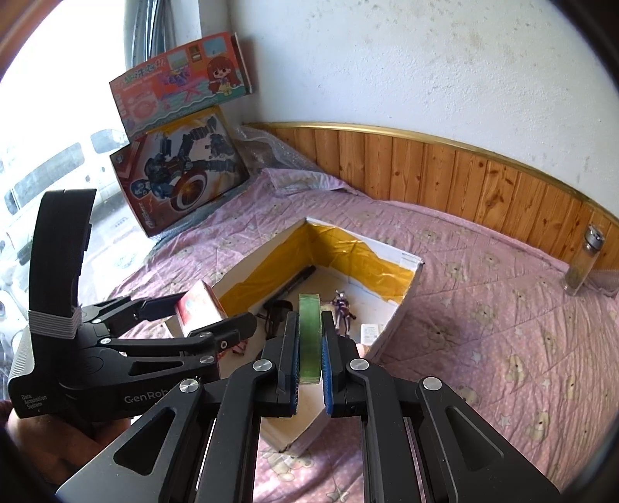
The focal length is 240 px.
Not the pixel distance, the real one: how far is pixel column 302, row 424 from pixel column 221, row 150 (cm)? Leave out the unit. 85.2
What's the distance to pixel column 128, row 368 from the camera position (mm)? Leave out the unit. 75
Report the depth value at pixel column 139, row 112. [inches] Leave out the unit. 22.2
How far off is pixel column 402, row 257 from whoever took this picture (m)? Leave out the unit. 0.340
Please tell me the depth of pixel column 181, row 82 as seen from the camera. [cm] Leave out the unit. 59.0
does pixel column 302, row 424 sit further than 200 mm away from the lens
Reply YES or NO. YES
